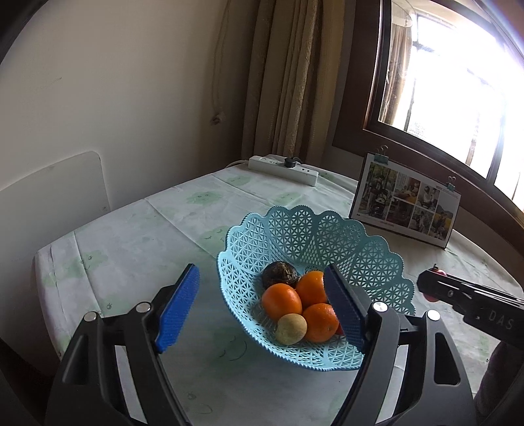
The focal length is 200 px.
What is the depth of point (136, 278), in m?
0.195
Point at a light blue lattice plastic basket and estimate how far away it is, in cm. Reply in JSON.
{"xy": [308, 240], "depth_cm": 27.3}
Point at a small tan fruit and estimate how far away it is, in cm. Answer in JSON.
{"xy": [291, 327], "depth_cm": 14.2}
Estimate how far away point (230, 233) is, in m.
0.206
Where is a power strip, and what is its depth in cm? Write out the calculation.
Location: (299, 173)
Edges: (249, 159), (317, 178)
Span in the image = √((317 − 249)² + (178 − 159)²) = 71 px
True span ≈ 18.5 cm
Depth = focal length × true span / span in the image = 200 × 18.5 / 71 = 52.1 cm
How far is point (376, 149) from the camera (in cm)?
70.7
